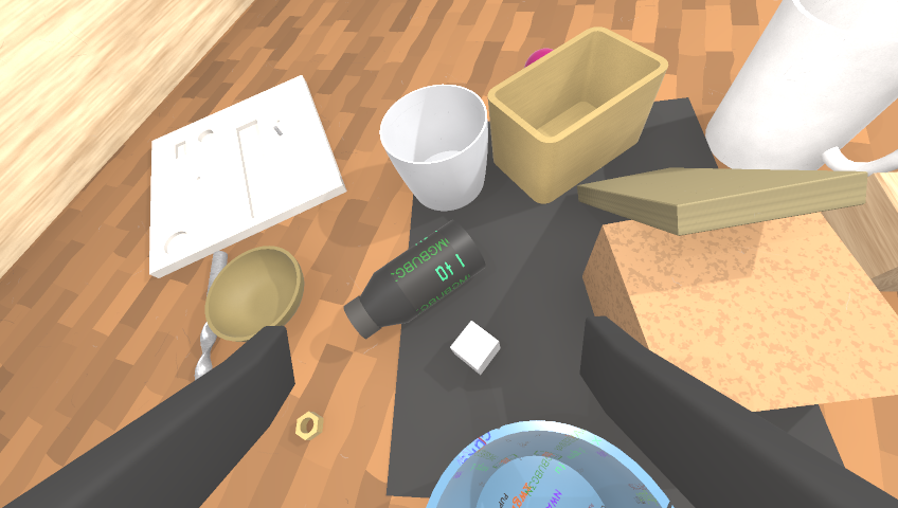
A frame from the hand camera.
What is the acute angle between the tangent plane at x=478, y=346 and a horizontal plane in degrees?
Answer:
0
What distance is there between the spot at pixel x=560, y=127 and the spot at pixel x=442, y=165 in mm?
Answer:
152
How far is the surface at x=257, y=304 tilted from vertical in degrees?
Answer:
90
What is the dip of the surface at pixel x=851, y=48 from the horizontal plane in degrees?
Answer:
90
